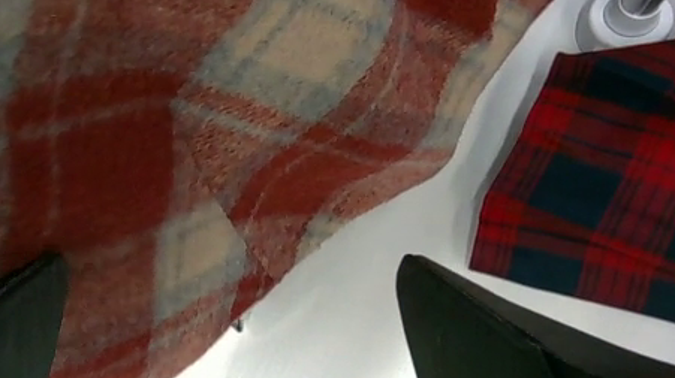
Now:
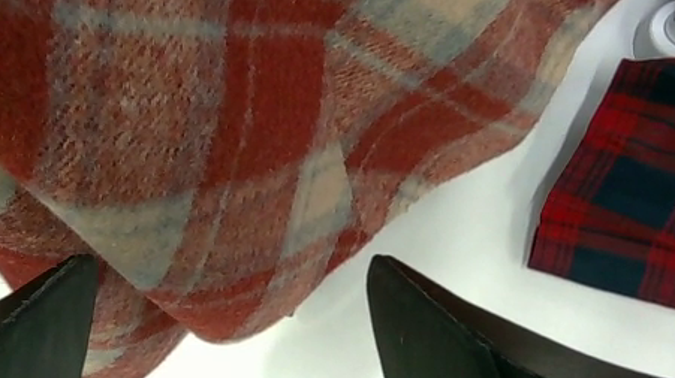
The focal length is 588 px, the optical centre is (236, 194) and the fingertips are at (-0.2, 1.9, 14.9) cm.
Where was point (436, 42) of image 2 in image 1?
[300, 101]
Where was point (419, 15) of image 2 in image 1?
[273, 78]
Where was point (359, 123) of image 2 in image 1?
[236, 178]
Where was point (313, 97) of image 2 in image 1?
[160, 169]
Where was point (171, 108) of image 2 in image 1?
out of view
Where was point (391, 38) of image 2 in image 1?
[247, 100]
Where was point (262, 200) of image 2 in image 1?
[100, 271]
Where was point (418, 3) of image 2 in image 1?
[268, 68]
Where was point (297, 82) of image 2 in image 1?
[130, 161]
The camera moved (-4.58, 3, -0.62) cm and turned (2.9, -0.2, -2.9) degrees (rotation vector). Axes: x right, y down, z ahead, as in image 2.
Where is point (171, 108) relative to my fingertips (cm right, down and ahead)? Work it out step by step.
In image 1: out of view, so can't triangulate
Estimated depth ≈ 12.9 cm
Right of the camera = (x - centre x) * depth / focal length = (171 - 236) * 12.9 / 588 = -1.4 cm
Down from the camera = (y - centre y) * depth / focal length = (108 - 194) * 12.9 / 588 = -1.9 cm
Offset = (right, down, depth) - fingertips = (-1.4, -1.9, 12.9) - (-0.2, 1.9, 14.9) = (-1.2, -3.8, -2.0) cm
Between the fingers? no
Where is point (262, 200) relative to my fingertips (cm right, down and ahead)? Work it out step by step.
In image 1: (100, 271)
Lens distortion: small
With the camera's turn undone = (100, 271) rotated by (-2.9, 0.2, 2.9) degrees = (97, 294)
Disparity in x = 97 - 262 = -165 px
Pixels from centre = 97 - 236 = -139 px
Depth = (focal length * move right - pixels from centre * move ahead) / disparity = (588 * (-4.58) - (-139) * (-0.62)) / (-165) = (-2693.04 - 86.18) / (-165) = -2779.22 / (-165) = 16.8 cm
Right of the camera = (x - centre x) * depth / focal length = (262 - 236) * 16.8 / 588 = 0.7 cm
Down from the camera = (y - centre y) * depth / focal length = (200 - 194) * 16.8 / 588 = 0.2 cm
Offset = (right, down, depth) - fingertips = (0.7, 0.2, 16.8) - (-0.2, 1.9, 14.9) = (0.9, -1.7, 1.9) cm
Between the fingers? no
